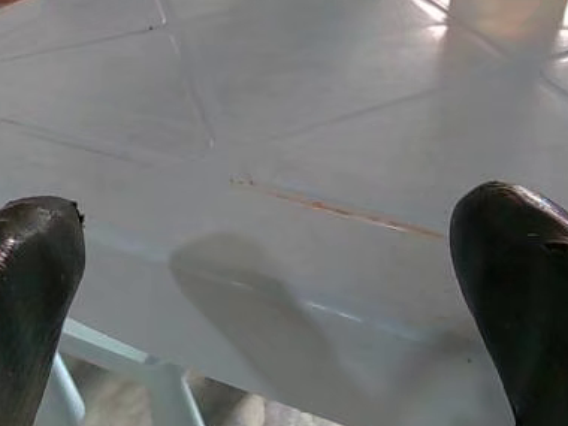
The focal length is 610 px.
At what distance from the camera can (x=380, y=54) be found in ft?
0.774

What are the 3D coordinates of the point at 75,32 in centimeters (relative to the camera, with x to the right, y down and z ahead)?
(-9.4, -8.2, 26.6)

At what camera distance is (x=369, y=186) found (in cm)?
16.9

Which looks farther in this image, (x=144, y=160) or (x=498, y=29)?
(x=498, y=29)

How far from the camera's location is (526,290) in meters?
0.083

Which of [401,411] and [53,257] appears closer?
[53,257]

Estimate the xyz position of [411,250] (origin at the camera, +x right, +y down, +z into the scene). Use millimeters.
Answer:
(30, 9, 149)

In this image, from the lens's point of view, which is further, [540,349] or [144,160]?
[144,160]

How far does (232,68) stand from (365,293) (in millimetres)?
124

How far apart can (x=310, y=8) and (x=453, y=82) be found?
0.091m

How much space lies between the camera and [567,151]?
0.587 ft

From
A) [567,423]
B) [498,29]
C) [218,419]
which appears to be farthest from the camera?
[218,419]

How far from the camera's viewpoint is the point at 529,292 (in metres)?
0.082

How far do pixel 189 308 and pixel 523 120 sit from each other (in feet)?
0.386

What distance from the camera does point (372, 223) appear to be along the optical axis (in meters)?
0.157

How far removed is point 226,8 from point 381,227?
168 millimetres

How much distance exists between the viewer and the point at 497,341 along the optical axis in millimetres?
92

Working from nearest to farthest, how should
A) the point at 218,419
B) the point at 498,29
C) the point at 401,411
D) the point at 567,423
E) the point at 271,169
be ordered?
the point at 567,423
the point at 401,411
the point at 271,169
the point at 498,29
the point at 218,419

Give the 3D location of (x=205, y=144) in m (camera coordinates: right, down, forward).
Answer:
(-0.025, -0.021, 0.189)

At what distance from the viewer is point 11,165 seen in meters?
0.184

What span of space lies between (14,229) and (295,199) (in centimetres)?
9.5

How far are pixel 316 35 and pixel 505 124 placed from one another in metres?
0.095

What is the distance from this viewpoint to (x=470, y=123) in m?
0.193
